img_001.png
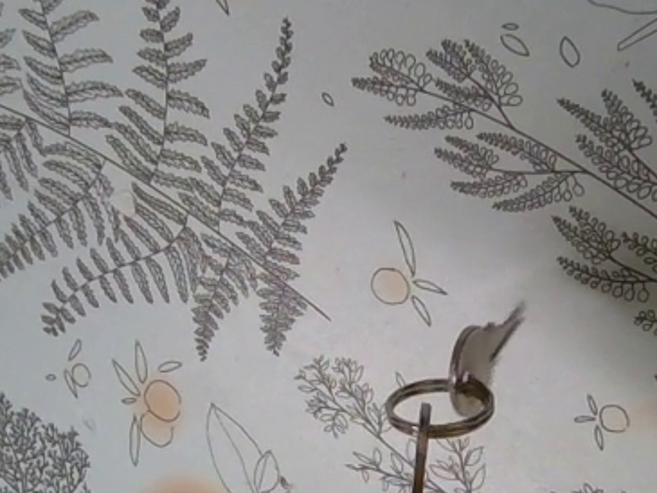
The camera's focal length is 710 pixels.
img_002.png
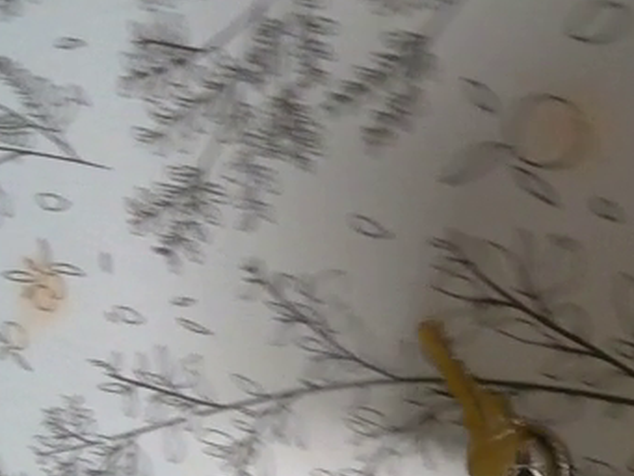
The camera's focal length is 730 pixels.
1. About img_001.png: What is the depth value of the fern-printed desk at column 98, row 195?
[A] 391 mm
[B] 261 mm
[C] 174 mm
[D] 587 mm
C
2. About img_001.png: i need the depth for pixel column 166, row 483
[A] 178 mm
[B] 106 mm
A
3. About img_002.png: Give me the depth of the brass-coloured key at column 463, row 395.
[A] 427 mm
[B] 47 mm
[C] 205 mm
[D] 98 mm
D
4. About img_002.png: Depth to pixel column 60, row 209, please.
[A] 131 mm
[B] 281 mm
A
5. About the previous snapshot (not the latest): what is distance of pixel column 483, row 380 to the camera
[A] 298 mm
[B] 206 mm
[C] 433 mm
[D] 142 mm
D
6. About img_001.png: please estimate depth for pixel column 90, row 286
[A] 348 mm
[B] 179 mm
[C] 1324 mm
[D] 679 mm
B
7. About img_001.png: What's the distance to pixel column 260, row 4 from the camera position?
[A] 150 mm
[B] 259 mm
A
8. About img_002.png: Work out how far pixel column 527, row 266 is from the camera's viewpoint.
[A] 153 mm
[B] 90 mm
B
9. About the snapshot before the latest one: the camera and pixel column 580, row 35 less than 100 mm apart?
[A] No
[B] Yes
A
